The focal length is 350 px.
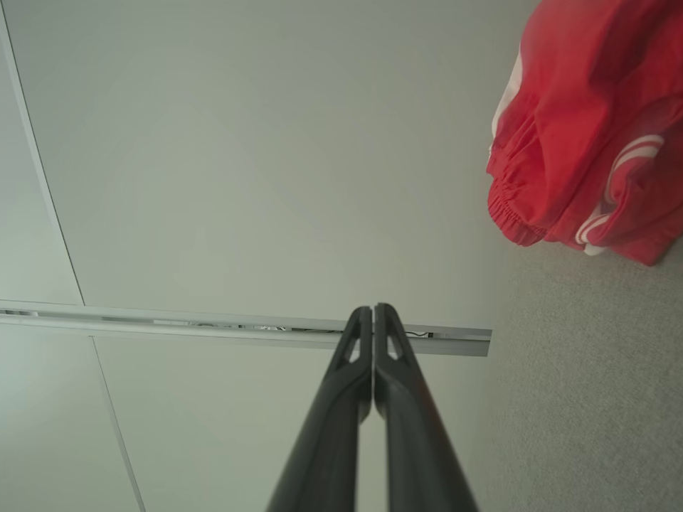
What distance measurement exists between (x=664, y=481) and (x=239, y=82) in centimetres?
59.2

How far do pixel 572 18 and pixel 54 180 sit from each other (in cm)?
69.8

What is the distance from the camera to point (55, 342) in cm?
67.7

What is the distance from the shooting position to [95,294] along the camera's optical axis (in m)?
0.64

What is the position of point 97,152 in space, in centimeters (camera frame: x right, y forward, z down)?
(-36.6, 56.5, -15.5)

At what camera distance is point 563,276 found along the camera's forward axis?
276 millimetres

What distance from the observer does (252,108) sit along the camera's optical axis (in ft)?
1.72

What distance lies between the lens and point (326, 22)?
48.1cm

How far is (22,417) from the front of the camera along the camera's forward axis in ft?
2.43

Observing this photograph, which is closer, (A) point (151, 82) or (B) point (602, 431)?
(B) point (602, 431)

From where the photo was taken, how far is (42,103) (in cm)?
55.3

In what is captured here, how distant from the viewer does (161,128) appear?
21.47 inches

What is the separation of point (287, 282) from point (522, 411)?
40.4 cm

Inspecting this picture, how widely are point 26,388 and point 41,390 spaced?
0.107ft

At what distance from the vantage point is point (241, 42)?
50.2cm

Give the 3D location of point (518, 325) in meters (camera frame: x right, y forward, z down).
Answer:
(0.178, 0.336, 0.069)

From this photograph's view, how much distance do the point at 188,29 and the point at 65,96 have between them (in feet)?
0.70

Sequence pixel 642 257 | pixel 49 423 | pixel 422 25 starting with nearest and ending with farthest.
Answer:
1. pixel 642 257
2. pixel 422 25
3. pixel 49 423

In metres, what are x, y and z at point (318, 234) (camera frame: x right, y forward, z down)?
(-0.036, 0.566, -0.034)

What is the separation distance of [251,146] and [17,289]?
505 millimetres

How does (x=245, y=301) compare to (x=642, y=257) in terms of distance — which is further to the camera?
(x=245, y=301)

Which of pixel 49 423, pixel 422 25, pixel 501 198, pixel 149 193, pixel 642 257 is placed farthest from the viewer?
pixel 49 423

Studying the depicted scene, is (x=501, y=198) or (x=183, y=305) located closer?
(x=501, y=198)
